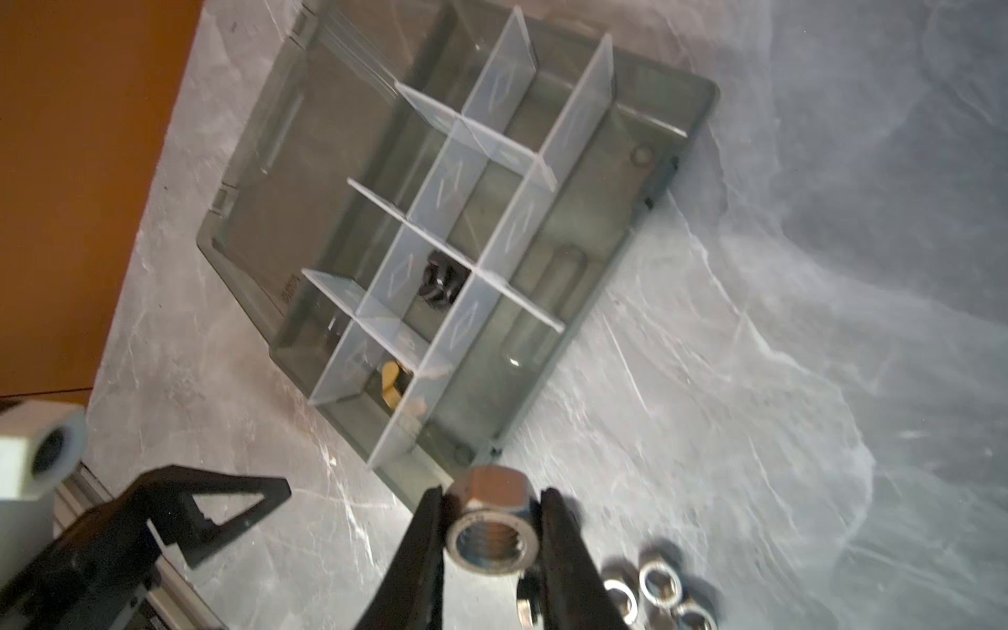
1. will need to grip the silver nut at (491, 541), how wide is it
1.9 centimeters
